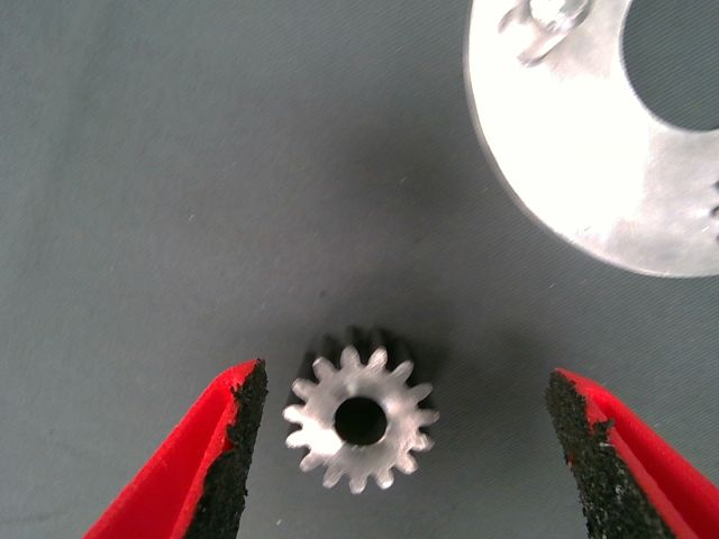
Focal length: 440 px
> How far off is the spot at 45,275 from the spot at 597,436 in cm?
15.3
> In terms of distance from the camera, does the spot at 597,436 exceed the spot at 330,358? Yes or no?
No
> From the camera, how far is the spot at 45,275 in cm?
13.2
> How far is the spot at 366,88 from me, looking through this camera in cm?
12.9
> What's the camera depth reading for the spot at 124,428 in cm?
13.9
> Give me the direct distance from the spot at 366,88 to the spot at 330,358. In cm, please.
8.3
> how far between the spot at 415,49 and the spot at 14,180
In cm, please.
12.6
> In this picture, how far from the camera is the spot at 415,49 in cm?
12.9
